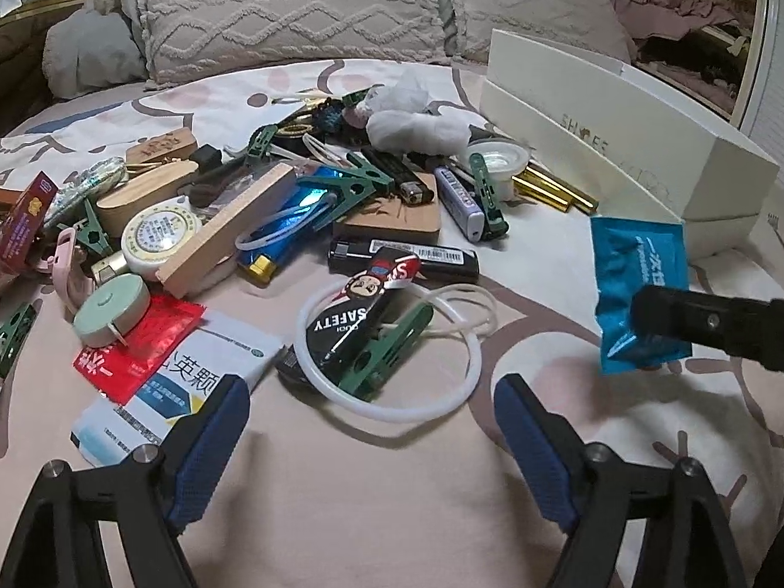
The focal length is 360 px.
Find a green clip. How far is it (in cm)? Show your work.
Position in the image: (383, 352)
Opposite edges: (374, 338), (402, 360)
Apparent size = √((402 - 374)² + (360 - 338)²) = 36 px
Real size ≈ 1.5 cm
Depth = focal length · real size / apparent size = 360 · 1.5 / 36 = 15.0 cm
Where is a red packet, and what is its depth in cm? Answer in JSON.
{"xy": [116, 371], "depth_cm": 13.2}
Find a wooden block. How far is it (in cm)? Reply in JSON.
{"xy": [270, 191], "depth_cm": 18.8}
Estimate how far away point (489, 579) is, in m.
0.084
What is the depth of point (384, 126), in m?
0.231
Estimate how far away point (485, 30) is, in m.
0.661
